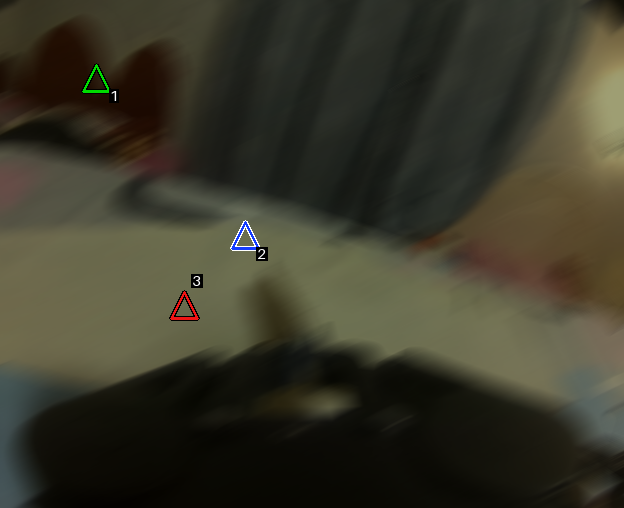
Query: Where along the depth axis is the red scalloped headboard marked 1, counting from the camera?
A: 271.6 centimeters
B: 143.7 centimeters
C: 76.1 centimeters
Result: C
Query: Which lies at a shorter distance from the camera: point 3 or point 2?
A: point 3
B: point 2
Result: A
